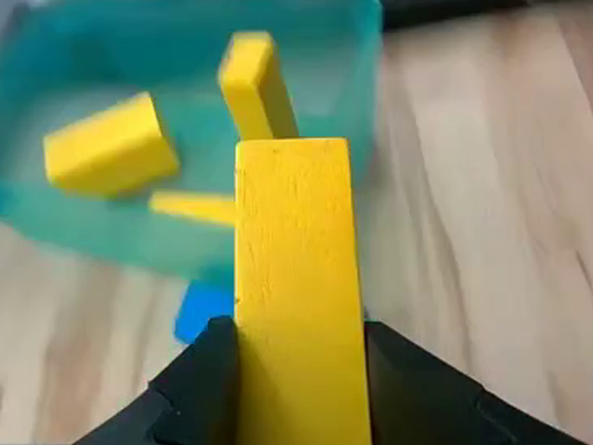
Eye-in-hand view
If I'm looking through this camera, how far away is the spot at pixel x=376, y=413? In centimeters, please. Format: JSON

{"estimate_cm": 8.7}

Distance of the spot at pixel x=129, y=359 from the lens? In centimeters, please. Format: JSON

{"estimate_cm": 22.2}

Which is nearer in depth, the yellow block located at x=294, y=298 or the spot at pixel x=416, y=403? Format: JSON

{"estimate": "spot at pixel x=416, y=403"}

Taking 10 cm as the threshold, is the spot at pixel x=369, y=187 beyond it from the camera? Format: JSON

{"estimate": true}

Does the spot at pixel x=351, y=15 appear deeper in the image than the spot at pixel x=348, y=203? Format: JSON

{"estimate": true}

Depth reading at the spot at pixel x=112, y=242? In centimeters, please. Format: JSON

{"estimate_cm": 23.4}

